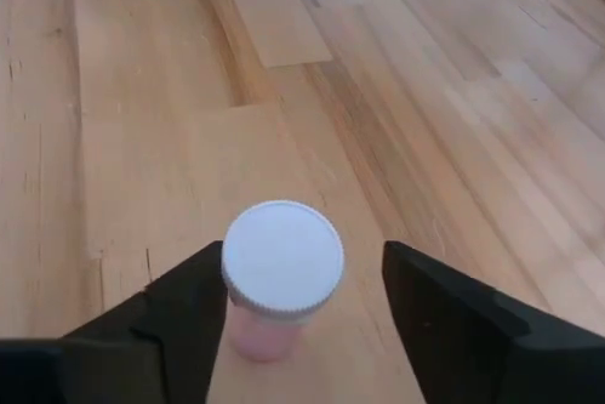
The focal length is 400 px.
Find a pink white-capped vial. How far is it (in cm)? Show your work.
Location: (283, 250)
Edges: (228, 286), (342, 272)
Span in pixels = sqrt((342 - 228)**2 + (286 - 272)**2) = 115 px
True span ~ 2.3 cm
Depth = focal length * true span / span in pixels = 400 * 2.3 / 115 = 8.0 cm
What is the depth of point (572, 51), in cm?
25.0
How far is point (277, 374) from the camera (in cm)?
12.7
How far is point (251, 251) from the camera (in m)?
0.081
